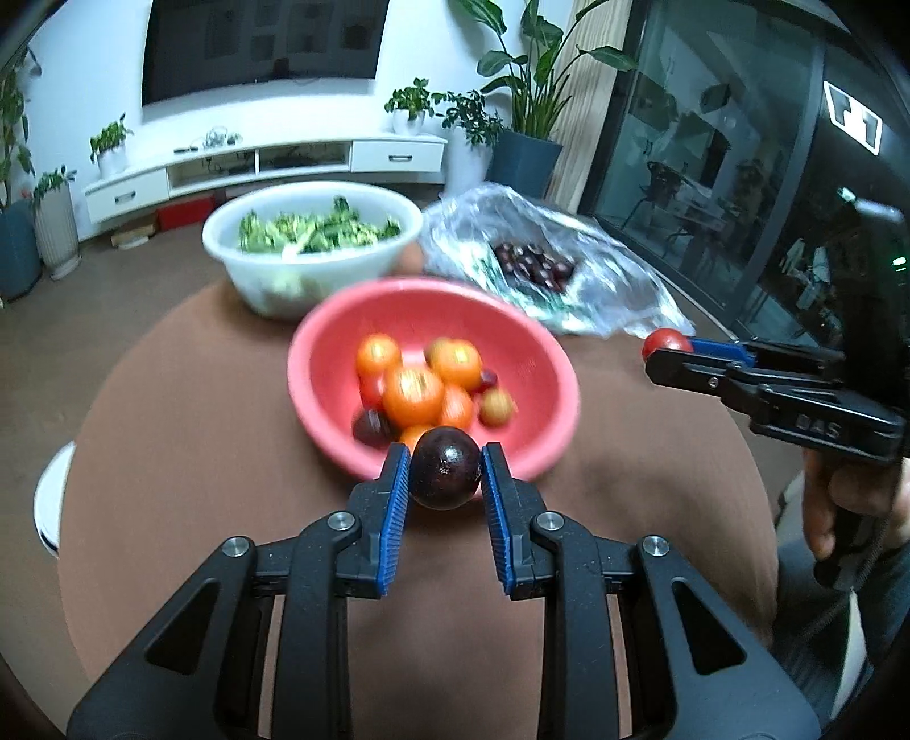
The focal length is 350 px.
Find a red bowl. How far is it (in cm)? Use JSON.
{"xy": [412, 309], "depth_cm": 29.8}
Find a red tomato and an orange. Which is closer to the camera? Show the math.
Red tomato: pixel (665, 337), depth ≈ 16.6 cm
Orange: pixel (415, 394), depth ≈ 20.9 cm
Depths: 16.6 < 20.9
Closer: red tomato
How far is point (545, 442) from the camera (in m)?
0.199
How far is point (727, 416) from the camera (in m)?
0.335
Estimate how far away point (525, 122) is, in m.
1.770
